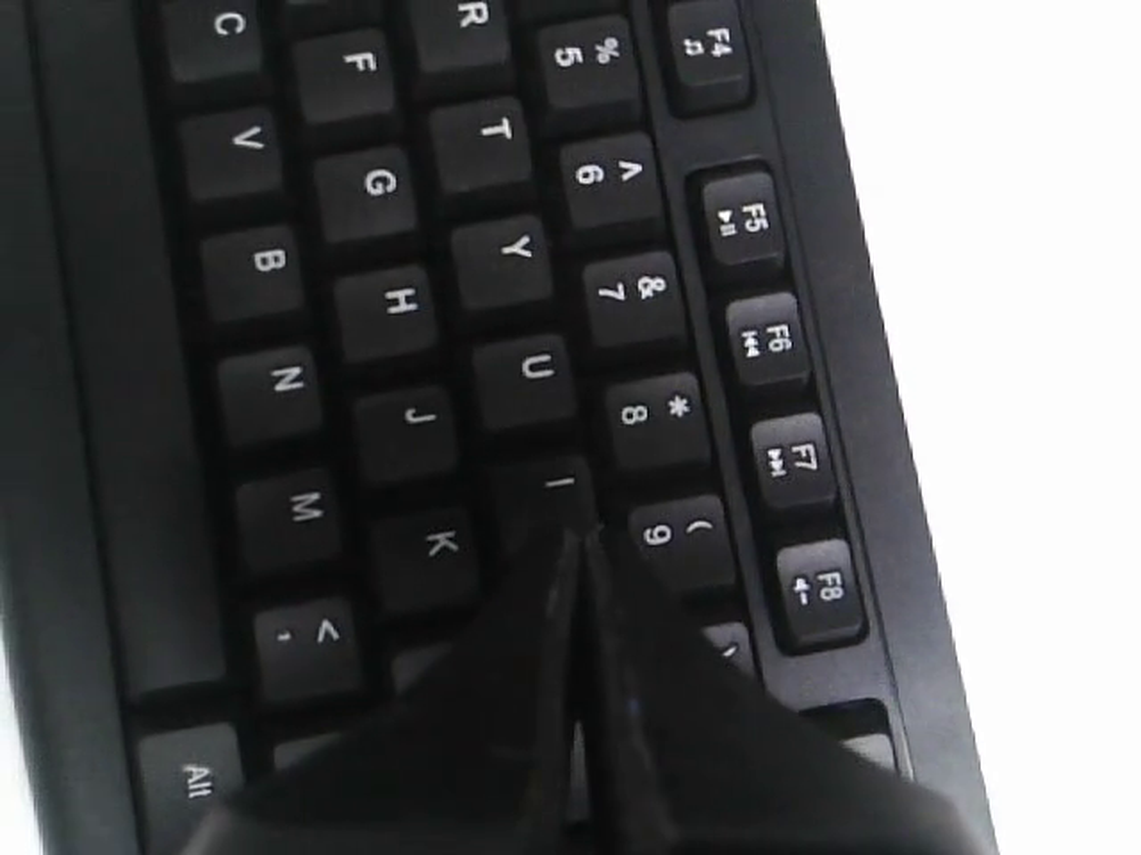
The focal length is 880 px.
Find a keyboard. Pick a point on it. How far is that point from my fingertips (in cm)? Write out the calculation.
Where the fingertips would meet: pixel (580, 639), depth ≈ 12.0 cm
Keyboard: pixel (460, 276), depth ≈ 13.4 cm
Ahead = object depth - fingertip depth = 13.4 - 12.0 = 1.4 cm
Right of the fingertips ≈ -1.8 cm
Down from the fingertips ≈ -5.1 cm
Total distance = √(ahead² + right² + down²) = √(1.4² + (-1.8)² + (-5.1)²) = 5.6 cm
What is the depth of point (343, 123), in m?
0.136
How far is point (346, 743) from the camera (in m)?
0.065
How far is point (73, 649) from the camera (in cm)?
12.9
